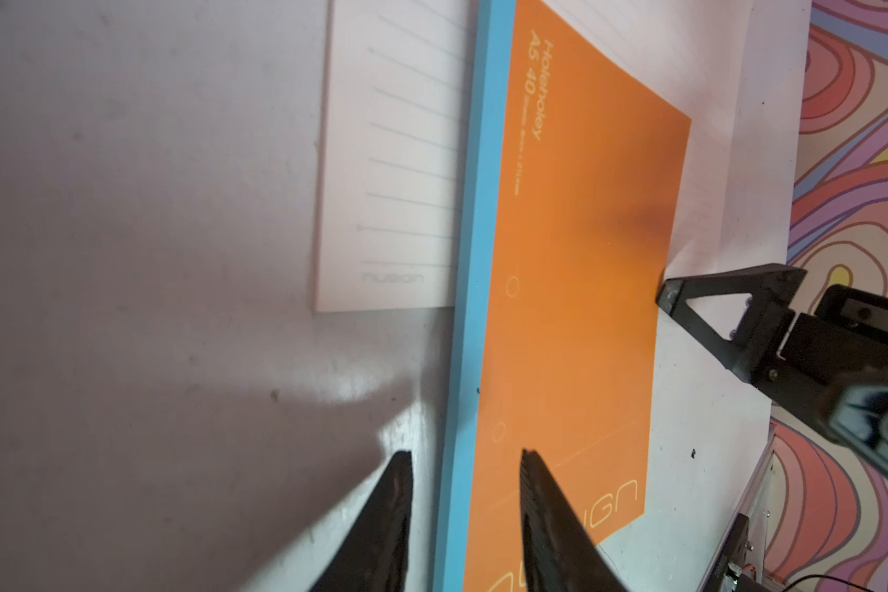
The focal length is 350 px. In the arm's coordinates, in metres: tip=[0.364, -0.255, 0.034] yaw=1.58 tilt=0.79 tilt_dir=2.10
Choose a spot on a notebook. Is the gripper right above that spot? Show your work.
Notebook: pixel (662, 19)
Where the gripper would land: (425, 442)
Offset right in the image ~ 0.136 m
Offset up in the image ~ 0.158 m
Image right, in the arm's axes = (cos(yaw), sin(yaw)) = (cos(1.58), sin(1.58)) = (-0.009, 1.000)
Image up, in the arm's axes = (-sin(yaw), cos(yaw)) = (-1.000, -0.009)
Move = offset right * image right + offset up * image up = 0.136 * (-0.009, 1.000) + 0.158 * (-1.000, -0.009) = (-0.159, 0.135) m
Target = tip + move = (0.364, -0.255) + (-0.159, 0.135) = (0.205, -0.120) m
Distance to move = sqrt((-0.159)**2 + 0.135**2) = 0.209 m
Lined up (within 0.02 m)? 0.209 >= 0.02, so no
